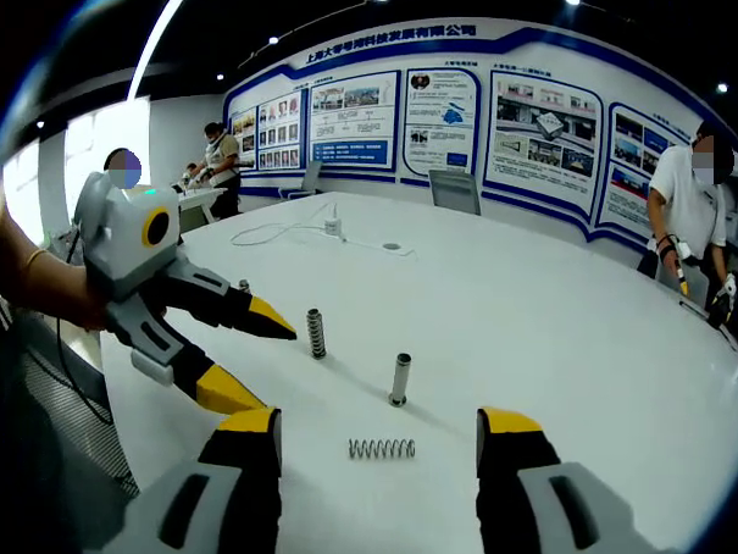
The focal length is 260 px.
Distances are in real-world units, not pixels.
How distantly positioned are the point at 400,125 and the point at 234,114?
325.2 centimetres

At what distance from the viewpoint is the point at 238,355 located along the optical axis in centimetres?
26.2

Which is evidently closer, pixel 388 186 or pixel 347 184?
pixel 388 186

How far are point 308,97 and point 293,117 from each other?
357 millimetres

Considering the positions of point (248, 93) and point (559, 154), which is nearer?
point (559, 154)

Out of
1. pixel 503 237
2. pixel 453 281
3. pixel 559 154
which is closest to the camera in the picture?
pixel 453 281

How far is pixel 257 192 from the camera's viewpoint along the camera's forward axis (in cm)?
369.7

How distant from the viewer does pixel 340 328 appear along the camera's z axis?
0.317m

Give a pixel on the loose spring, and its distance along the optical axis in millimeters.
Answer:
(382, 447), 174 millimeters

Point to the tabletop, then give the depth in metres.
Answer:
(572, 331), 0.305 metres

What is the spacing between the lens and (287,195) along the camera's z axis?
10.701ft

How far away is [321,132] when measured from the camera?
2.606 metres

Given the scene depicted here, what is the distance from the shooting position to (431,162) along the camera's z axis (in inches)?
82.84

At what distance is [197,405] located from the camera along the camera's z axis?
0.190 metres

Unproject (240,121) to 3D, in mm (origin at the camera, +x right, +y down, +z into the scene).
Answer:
(-2157, -2623, 3323)

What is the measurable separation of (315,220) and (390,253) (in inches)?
14.24

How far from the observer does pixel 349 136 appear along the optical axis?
2439 millimetres

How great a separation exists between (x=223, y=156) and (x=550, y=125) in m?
2.943

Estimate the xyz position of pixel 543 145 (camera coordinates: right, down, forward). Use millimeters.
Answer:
(1344, -1059, 1472)

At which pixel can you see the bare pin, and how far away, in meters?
(401, 381), 0.199 meters
